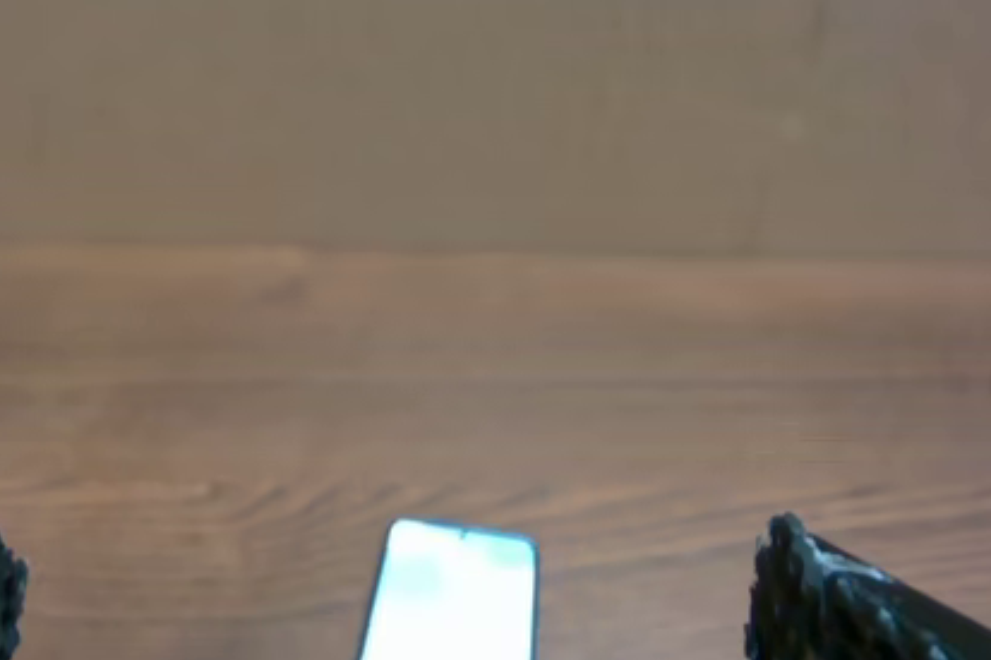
**Question:** What translation of the gripper, in its own frame, lands the fingertips on the phone? Roughly is fine.
**Answer:** right: 24 millimetres, down: 219 millimetres, forward: 162 millimetres

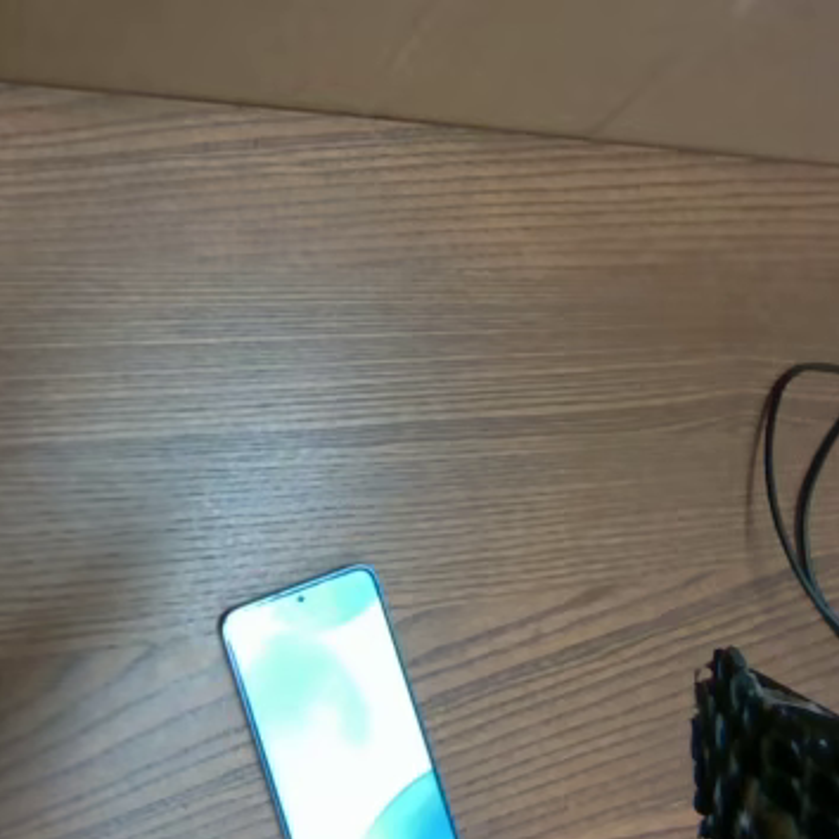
**Question:** What translation of the gripper, in its own frame, lands the fingertips on the phone? Roughly is fine.
**Answer:** right: 3 millimetres, down: 210 millimetres, forward: 176 millimetres

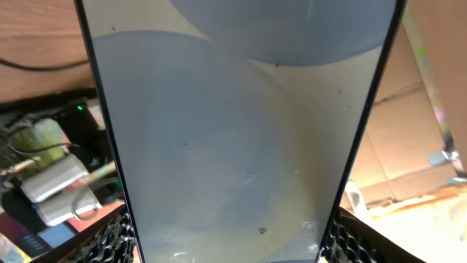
**Question:** What translation of the gripper, in its own frame, lands the fingertips on the phone? Roughly is fine.
**Answer:** right: 2 millimetres, up: 56 millimetres, back: 6 millimetres

